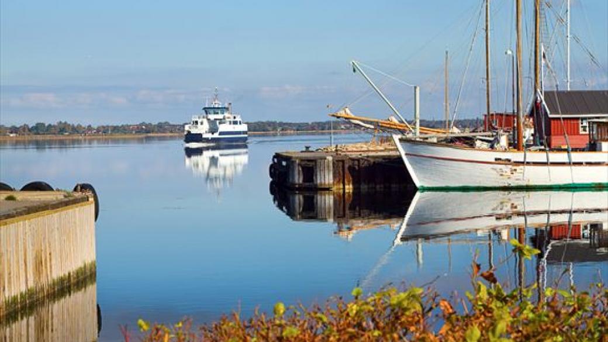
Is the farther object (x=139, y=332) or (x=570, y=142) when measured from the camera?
(x=570, y=142)

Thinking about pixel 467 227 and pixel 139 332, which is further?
pixel 467 227

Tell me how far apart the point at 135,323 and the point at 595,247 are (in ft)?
57.7

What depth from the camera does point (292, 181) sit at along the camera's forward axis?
64938mm

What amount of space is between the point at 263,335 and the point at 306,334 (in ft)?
1.25

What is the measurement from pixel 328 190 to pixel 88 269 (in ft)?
126

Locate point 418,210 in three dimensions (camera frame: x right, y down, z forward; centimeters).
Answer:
(538, 186, 4909)

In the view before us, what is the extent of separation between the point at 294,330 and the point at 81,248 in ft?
57.9

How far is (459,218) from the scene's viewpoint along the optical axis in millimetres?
44594

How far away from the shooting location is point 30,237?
2058cm

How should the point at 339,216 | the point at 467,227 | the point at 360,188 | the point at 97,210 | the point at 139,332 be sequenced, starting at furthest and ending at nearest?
the point at 360,188, the point at 339,216, the point at 467,227, the point at 97,210, the point at 139,332

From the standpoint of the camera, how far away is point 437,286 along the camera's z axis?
24500 millimetres

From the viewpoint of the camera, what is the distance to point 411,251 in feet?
112

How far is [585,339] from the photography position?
8250 millimetres

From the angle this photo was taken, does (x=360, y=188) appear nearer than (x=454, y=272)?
No

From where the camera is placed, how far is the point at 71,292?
75.2 ft

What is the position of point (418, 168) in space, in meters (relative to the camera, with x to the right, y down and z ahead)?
(6.53, -0.17, 59.66)

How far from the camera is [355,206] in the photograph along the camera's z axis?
177ft

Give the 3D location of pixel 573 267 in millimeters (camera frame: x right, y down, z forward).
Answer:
(7273, 2606, 28344)

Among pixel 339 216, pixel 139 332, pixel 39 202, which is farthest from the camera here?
pixel 339 216

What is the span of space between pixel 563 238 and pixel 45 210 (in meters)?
20.4

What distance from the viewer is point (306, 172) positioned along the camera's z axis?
64.8 m

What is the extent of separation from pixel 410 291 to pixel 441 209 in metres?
41.9
